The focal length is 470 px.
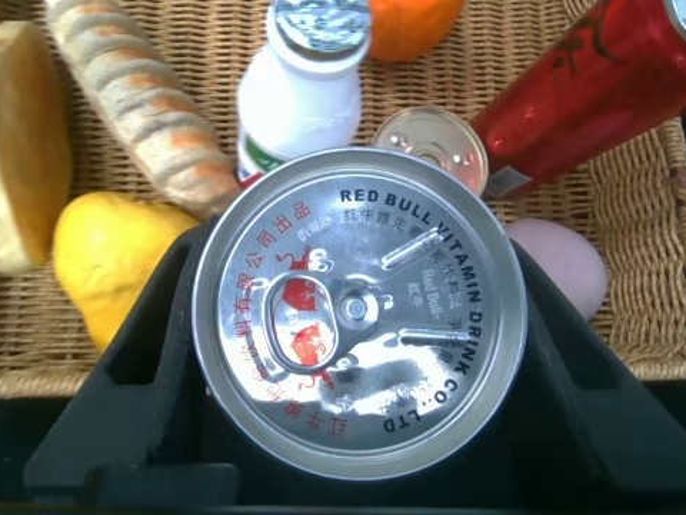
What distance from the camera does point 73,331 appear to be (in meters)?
0.244

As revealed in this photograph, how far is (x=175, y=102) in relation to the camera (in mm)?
221

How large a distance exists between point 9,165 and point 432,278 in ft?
0.635

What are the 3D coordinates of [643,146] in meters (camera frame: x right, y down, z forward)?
(0.174, -0.064, 0.281)

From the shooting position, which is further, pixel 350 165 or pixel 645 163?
pixel 645 163

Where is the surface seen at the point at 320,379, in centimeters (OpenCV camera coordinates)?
(-0.4, 2.3, 8.9)

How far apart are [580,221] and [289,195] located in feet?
0.912

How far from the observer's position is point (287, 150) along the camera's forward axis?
0.183m

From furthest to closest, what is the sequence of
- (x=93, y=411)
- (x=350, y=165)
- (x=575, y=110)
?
(x=575, y=110)
(x=350, y=165)
(x=93, y=411)

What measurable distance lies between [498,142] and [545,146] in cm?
2.8

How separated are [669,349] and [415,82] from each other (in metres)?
0.214

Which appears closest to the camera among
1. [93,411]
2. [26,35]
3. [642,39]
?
[93,411]

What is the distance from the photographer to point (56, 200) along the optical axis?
0.219m

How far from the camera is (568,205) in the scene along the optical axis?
31.8 cm

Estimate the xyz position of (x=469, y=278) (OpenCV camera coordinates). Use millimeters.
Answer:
(25, 4, 95)

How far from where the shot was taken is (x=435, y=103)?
0.317 metres

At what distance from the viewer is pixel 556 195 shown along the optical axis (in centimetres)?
31.8

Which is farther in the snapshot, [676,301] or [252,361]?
[676,301]

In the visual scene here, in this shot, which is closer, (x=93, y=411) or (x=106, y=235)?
(x=93, y=411)

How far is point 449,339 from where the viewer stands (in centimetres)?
9.3

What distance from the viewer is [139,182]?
26.8 cm

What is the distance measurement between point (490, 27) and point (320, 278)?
315 millimetres

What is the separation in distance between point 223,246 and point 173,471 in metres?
0.043
